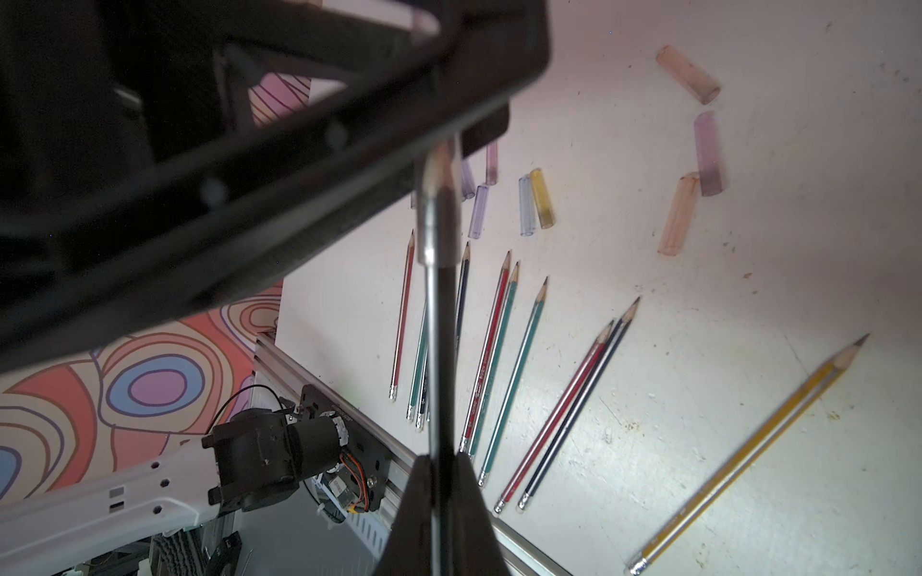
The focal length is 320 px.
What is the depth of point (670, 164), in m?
0.224
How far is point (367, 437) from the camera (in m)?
0.384
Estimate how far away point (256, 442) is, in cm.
34.3
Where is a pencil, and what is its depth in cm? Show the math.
Location: (625, 318)
Opposite edges: (519, 509), (637, 298)
Span in pixels = √((637 − 519)² + (509 − 298)²) = 242 px
True span ≈ 18.5 cm
Depth = focal length × true span / span in pixels = 320 × 18.5 / 242 = 24.5 cm
